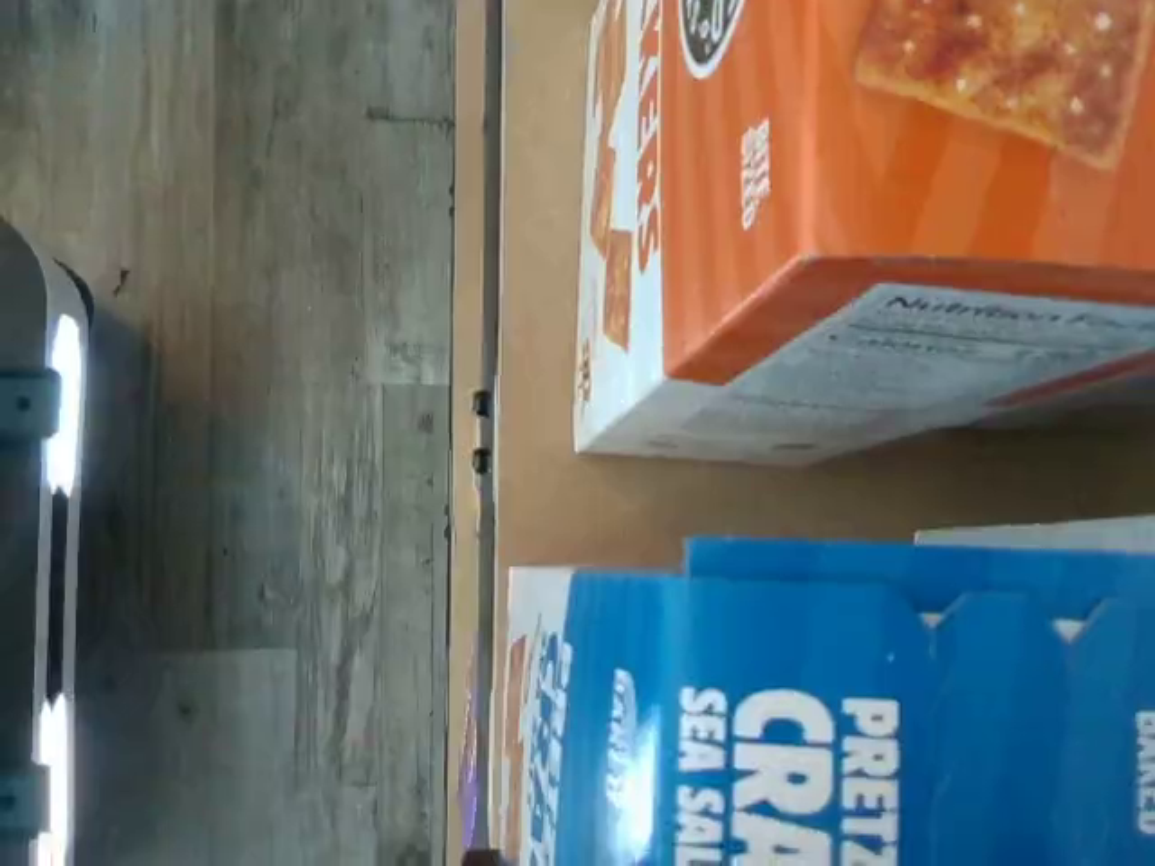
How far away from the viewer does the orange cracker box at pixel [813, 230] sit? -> 5.0in
